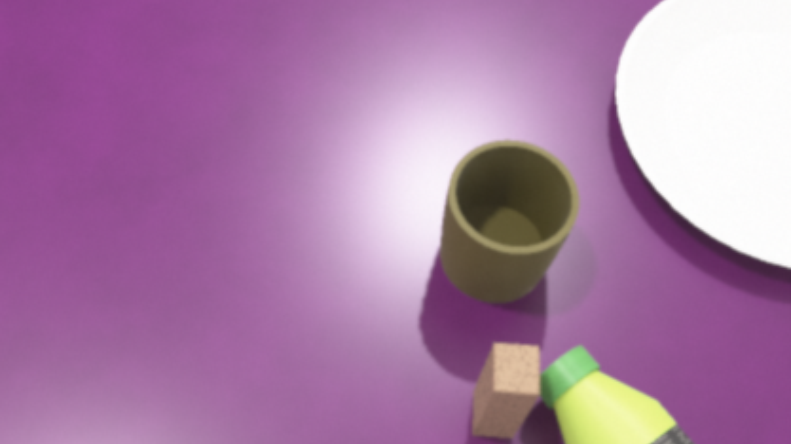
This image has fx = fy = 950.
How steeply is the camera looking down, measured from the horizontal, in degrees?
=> 60°
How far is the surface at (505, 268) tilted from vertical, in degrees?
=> 2°
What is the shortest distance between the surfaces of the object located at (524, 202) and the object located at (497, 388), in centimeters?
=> 4.5 centimetres
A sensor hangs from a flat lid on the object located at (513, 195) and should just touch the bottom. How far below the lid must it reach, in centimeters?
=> 5.1 centimetres
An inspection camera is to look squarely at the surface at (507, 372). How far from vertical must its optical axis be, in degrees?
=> 0°
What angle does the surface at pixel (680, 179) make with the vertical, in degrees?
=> 66°
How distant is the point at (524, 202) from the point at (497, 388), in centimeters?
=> 12.8 centimetres
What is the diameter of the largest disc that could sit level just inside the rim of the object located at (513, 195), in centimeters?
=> 5.5 centimetres
